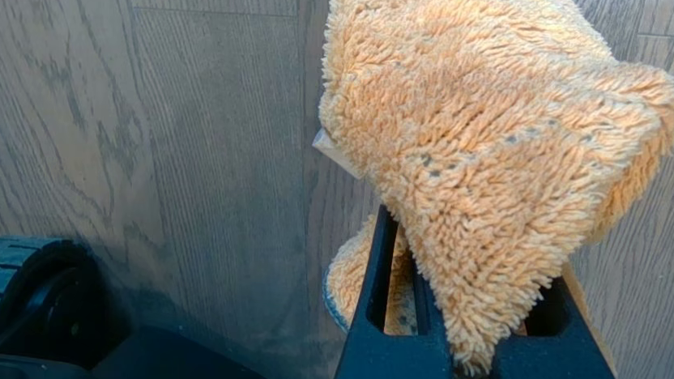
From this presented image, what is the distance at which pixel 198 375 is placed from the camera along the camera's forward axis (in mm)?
471

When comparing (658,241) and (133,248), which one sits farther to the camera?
(133,248)

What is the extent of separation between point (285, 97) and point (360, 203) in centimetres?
10.6

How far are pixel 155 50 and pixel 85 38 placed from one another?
5.4cm

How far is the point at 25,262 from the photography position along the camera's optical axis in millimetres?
434

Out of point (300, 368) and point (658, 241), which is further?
point (300, 368)

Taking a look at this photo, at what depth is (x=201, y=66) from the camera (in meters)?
0.423

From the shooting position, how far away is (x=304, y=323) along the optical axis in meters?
0.505

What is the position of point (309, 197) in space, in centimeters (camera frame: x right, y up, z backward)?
(-2.2, -0.7, -45.3)

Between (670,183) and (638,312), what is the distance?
0.125 m

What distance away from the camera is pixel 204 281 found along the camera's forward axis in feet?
1.658

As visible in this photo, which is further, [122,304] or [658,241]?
[122,304]

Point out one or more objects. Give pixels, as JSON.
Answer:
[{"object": "fuzzy orange-yellow microfibre cloth", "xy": [487, 116]}]

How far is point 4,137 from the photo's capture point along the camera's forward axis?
477 mm

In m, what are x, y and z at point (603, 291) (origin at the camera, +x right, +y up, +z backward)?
(0.233, -0.090, -0.437)

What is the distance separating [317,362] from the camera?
1.714ft

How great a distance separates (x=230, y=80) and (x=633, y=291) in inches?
15.11

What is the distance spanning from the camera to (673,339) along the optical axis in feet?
1.467
